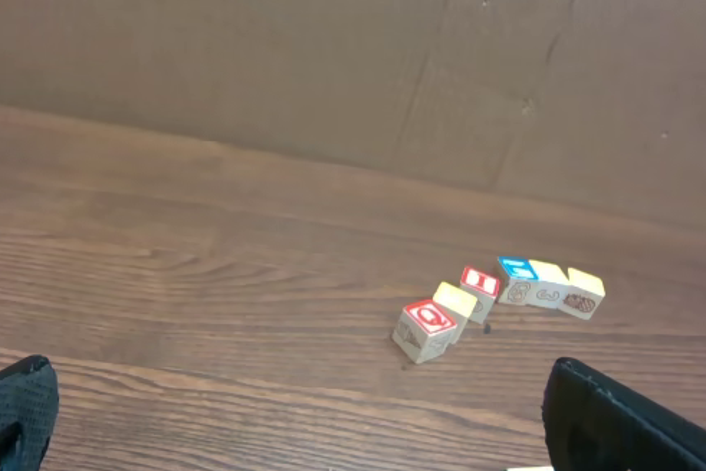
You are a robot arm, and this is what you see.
> does the red-faced cube @ (424, 330) fall within 4.9 inches of gripper tips
no
